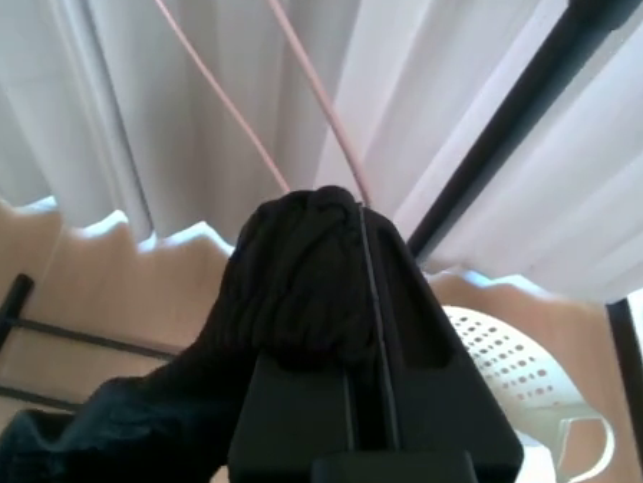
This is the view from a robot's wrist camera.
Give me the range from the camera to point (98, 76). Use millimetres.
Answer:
901 millimetres
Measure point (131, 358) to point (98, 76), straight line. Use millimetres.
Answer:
719 millimetres
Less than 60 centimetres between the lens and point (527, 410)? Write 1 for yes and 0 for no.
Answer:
0
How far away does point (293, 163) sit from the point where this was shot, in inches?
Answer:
43.9 inches
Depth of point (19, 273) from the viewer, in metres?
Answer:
1.278 metres
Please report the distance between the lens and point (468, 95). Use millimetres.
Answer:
857 millimetres
